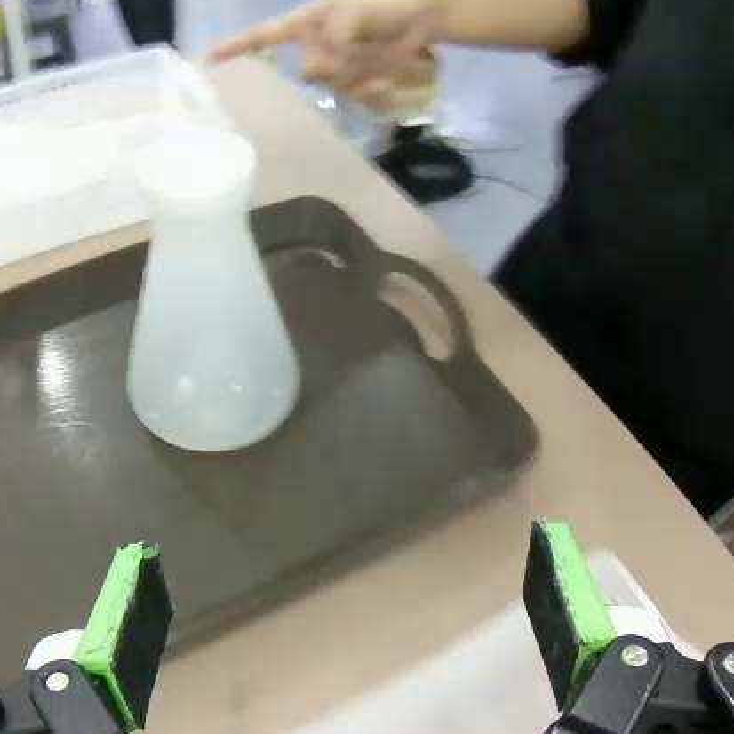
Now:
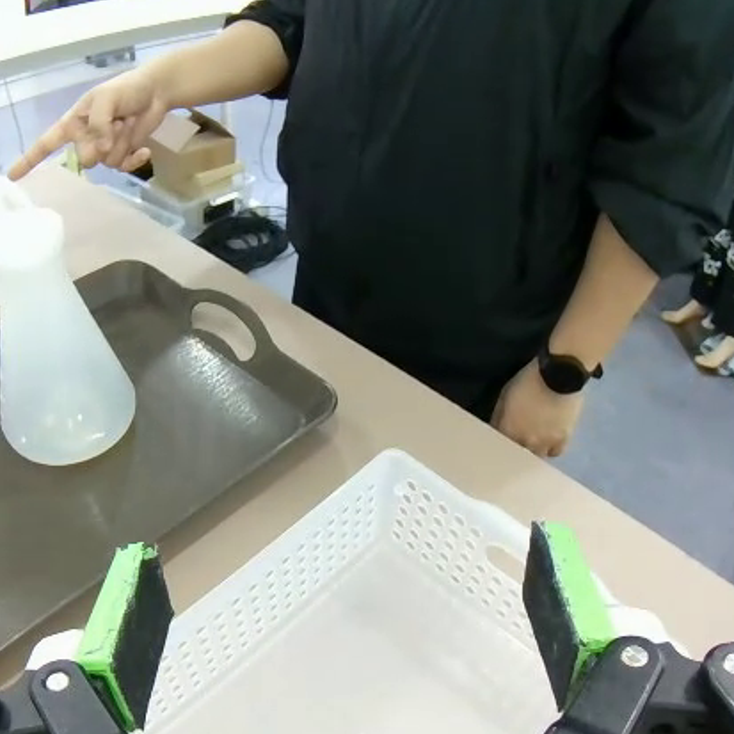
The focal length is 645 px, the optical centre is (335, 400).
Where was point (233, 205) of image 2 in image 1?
[423, 129]
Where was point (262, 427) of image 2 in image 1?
[442, 455]
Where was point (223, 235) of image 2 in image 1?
[406, 158]
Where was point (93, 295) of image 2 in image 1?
[268, 231]
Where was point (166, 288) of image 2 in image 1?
[357, 243]
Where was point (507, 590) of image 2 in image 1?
out of view
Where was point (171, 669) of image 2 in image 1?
out of view
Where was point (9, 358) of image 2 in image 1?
[149, 318]
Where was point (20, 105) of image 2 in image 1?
out of view
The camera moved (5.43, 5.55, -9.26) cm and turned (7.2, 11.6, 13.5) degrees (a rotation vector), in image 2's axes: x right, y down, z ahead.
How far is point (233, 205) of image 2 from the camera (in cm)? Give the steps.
Same point in image 1: (423, 129)
Lens distortion: too large to triangulate
Depth by eye ≈ 232.4 cm
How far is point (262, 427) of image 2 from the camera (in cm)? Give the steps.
Same point in image 1: (442, 455)
Lens distortion: small
Corrected for the turn = (442, 455) rotated by (-7.2, -11.6, -13.5) degrees = (332, 525)
Disparity in y = 525 - 427 = 98 px
Pixels from centre = 525 - 400 = 125 px
Depth = (focal length × move down - pixels from centre × move ahead) / disparity = (645 × 5.55 - 125 × (-9.26)) / 98 = (3579.75 - (-1157.5)) / 98 = 4737.25 / 98 = 48.3 cm
